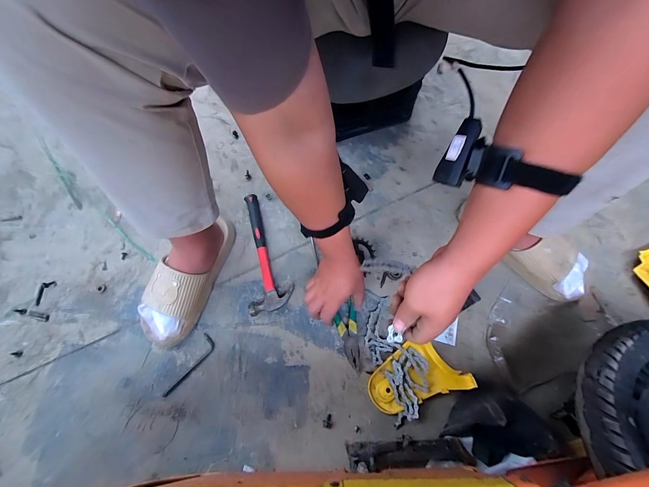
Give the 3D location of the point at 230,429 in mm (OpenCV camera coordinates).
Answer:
(-170, 336, 506)

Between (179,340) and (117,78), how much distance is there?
478 mm

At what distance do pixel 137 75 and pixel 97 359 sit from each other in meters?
0.57

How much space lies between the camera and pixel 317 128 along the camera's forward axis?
29.8 cm

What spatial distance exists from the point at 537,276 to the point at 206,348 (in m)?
0.69

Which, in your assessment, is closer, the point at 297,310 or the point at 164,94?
the point at 164,94

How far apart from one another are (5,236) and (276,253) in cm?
61.3

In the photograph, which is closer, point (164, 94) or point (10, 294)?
point (164, 94)

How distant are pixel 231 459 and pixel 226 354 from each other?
6.79 inches

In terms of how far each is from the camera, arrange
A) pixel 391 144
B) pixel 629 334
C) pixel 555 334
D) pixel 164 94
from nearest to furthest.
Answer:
pixel 164 94 < pixel 629 334 < pixel 555 334 < pixel 391 144

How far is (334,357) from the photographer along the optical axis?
54.6 cm

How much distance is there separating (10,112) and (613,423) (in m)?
1.46

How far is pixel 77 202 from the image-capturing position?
67.5 centimetres

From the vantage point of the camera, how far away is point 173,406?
0.52 meters

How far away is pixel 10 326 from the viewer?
0.57 metres

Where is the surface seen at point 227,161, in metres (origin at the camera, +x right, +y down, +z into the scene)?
(-0.252, -0.215, 0.728)

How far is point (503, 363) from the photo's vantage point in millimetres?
530

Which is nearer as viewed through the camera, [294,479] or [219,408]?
[294,479]

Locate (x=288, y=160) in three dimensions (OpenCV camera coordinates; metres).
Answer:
(-0.038, -0.087, 0.292)

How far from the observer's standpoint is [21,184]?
70.6cm

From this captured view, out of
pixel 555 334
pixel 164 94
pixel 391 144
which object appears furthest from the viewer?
pixel 391 144

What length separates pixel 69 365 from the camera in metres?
0.55

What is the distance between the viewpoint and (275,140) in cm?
27.6
